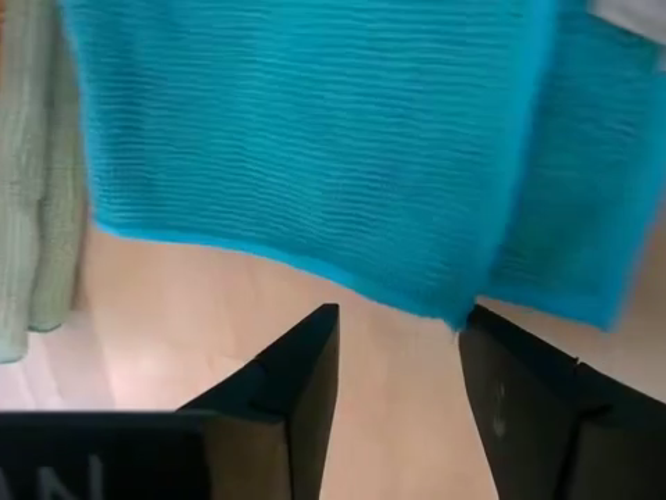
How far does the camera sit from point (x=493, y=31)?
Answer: Around 86 mm
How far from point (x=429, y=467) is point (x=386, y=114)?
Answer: Around 105 mm
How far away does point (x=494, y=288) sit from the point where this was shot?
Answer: Around 104 mm
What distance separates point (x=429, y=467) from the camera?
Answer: Around 135 mm
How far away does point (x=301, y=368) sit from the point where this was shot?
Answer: Around 73 mm
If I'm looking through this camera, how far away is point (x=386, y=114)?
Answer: Around 102 mm
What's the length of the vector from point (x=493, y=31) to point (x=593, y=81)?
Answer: Around 21 mm
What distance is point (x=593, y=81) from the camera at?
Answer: Around 83 mm
